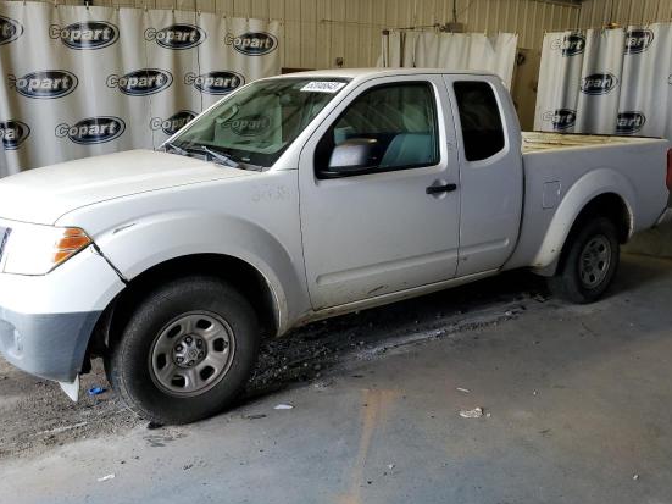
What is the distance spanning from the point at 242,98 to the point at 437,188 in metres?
1.46

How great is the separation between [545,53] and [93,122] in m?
5.27

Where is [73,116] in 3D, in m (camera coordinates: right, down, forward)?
(-2.66, -1.37, 6.24)

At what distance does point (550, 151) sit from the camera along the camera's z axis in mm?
4451

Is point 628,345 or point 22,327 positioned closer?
point 22,327

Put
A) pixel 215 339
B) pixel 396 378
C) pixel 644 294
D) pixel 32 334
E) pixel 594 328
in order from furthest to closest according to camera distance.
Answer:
pixel 644 294, pixel 594 328, pixel 396 378, pixel 215 339, pixel 32 334

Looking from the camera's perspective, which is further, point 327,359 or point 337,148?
point 327,359

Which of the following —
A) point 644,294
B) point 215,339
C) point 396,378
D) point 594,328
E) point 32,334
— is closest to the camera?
point 32,334

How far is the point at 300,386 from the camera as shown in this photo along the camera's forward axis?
366 centimetres

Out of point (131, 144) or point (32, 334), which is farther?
point (131, 144)

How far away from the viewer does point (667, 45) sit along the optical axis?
6.59 metres

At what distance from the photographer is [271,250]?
127 inches

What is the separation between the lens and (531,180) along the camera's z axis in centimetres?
437

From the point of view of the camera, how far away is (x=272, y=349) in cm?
415

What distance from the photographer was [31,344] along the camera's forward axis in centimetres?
271

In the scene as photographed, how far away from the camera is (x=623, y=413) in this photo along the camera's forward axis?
3.44 m

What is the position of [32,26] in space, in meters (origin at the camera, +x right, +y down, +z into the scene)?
(-2.92, -2.17, 5.92)

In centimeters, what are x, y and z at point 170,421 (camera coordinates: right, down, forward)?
(-85, 86, 315)

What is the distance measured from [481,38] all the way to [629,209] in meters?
3.79

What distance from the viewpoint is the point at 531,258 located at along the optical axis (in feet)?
15.3

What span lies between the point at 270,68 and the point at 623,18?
6836mm

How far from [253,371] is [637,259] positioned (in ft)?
17.0

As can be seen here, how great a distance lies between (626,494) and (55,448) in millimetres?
2638
